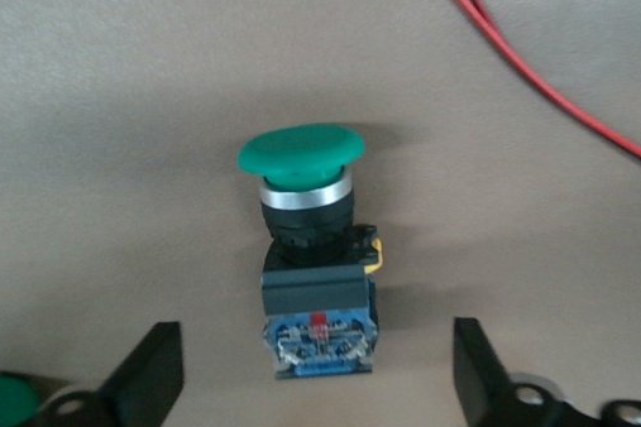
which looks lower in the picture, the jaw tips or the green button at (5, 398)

The green button at (5, 398)

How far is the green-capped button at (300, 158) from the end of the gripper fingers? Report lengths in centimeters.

6.3 cm

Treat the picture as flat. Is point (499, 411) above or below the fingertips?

Below

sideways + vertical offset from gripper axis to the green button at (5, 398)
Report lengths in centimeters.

Left by 11.8 cm, down by 3.2 cm

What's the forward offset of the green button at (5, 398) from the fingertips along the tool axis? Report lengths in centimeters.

1.3 cm

